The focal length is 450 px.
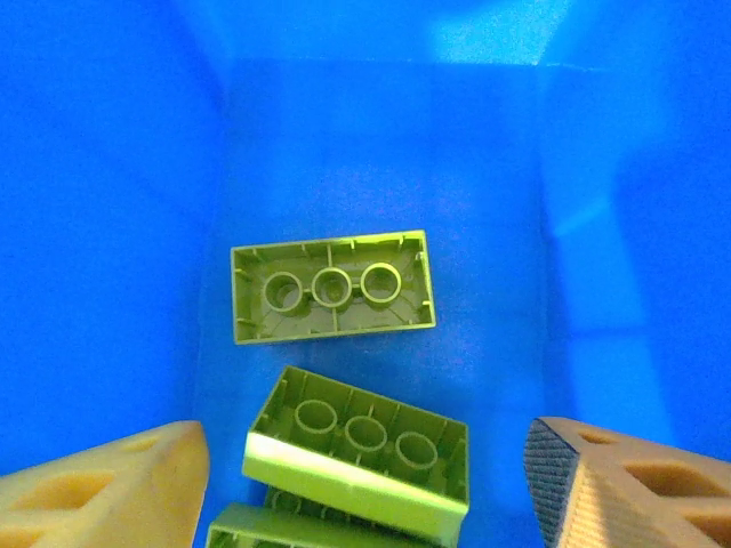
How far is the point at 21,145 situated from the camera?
0.288 ft

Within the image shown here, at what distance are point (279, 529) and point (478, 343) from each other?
0.089 meters

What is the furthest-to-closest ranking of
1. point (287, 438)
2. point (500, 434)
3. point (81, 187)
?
point (500, 434) > point (287, 438) > point (81, 187)

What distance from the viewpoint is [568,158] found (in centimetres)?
15.9

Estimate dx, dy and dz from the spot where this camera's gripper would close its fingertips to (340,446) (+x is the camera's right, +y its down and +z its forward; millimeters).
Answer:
(-7, 17, 42)

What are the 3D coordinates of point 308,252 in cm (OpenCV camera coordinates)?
(-1.8, -0.8, 15.7)

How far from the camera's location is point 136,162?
0.126 m

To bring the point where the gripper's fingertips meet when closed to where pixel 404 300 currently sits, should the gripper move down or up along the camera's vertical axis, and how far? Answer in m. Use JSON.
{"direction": "up", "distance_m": 0.026}

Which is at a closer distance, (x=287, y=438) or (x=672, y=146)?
(x=672, y=146)

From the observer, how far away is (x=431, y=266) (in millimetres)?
168

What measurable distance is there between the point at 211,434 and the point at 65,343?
0.072m

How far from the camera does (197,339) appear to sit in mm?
165

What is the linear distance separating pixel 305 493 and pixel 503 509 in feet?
0.234

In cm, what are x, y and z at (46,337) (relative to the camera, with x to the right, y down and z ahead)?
(-6.8, 1.3, 9.6)

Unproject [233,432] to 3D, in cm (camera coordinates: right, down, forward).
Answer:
(-4.5, 5.6, 16.0)

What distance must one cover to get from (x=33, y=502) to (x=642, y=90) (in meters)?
0.160

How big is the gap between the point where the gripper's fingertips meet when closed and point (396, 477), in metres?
0.047

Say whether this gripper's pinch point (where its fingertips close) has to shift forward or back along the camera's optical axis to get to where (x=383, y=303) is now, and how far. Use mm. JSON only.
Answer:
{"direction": "forward", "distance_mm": 55}

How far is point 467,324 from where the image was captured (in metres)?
0.164

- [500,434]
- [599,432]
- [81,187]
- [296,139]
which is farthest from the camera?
[296,139]

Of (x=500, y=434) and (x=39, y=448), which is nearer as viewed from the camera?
(x=39, y=448)

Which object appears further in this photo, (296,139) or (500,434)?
(296,139)

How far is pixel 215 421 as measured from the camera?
0.160 metres

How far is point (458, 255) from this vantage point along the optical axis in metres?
0.169

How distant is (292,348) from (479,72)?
0.131 meters

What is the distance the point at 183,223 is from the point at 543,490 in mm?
131

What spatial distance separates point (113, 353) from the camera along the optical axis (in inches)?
4.71
